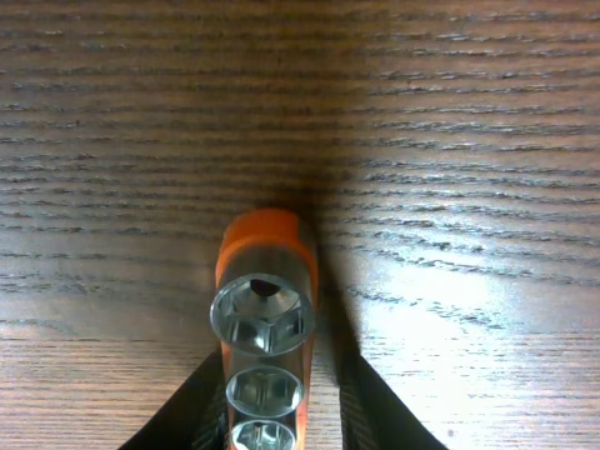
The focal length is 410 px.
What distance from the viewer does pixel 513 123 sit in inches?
2.80

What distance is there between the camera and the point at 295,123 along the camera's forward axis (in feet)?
0.231

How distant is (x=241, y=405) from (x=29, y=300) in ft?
0.176

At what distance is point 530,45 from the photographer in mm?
66

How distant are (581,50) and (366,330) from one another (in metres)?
0.065

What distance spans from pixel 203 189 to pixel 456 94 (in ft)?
0.156

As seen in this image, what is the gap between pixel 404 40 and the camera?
0.065 meters

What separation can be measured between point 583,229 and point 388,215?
38 mm

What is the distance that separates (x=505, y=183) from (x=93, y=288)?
0.283 feet

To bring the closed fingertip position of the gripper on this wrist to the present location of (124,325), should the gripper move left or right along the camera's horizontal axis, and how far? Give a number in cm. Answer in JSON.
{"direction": "left", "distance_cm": 3.6}

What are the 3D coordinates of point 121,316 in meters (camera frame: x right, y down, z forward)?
(-0.040, 0.021, 0.090)

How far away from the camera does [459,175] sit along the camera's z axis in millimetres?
75

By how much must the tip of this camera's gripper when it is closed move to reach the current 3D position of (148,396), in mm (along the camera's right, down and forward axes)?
(-34, 10, 7)

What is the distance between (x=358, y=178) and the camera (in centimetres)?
7.6

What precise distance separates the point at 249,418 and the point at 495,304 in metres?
0.057

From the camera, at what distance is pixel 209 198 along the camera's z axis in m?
0.078

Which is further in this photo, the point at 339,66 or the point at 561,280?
the point at 561,280

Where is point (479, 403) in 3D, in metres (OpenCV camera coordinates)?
(0.045, 0.045, 0.103)

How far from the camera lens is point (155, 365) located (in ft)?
0.318

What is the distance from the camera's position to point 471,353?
9.6cm

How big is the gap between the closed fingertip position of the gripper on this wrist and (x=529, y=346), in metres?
0.057

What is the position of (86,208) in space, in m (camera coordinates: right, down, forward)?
(-0.042, -0.003, 0.077)
